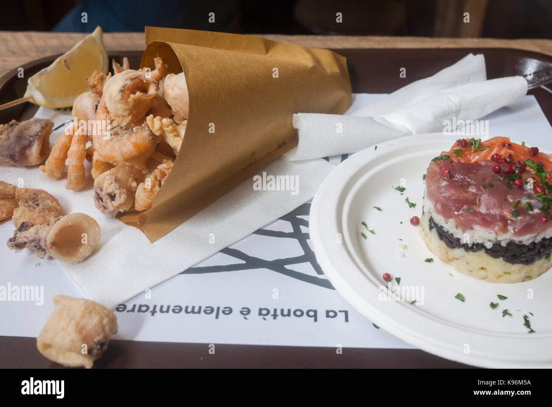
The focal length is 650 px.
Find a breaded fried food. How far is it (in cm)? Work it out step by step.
Location: (76, 332)
Edge pixels: (40, 353), (112, 311)
Size in the image = sqrt((112 - 40)**2 + (353 - 311)**2) = 83 px
True size ~ 4.2 cm
Depth = focal length * true size / size in the image = 650 * 4.2 / 83 = 32.9 cm
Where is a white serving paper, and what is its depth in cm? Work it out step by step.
Location: (408, 110)
Edge pixels: (284, 155), (521, 77)
Size in the image = sqrt((521 - 284)**2 + (155 - 77)**2) = 250 px
True size ~ 18.4 cm
Depth = focal length * true size / size in the image = 650 * 18.4 / 250 = 47.8 cm
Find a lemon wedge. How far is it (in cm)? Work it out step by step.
Location: (68, 73)
Edge pixels: (33, 103), (102, 43)
Size in the image = sqrt((102 - 33)**2 + (103 - 43)**2) = 91 px
True size ~ 7.0 cm
Depth = focal length * true size / size in the image = 650 * 7.0 / 91 = 50.0 cm
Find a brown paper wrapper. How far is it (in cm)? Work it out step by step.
Location: (235, 113)
Edge pixels: (134, 226), (296, 45)
Size in the image = sqrt((296 - 134)**2 + (226 - 45)**2) = 243 px
True size ~ 15.7 cm
Depth = focal length * true size / size in the image = 650 * 15.7 / 243 = 42.0 cm
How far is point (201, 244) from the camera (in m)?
0.395
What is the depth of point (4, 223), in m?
0.406
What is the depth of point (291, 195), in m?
0.430
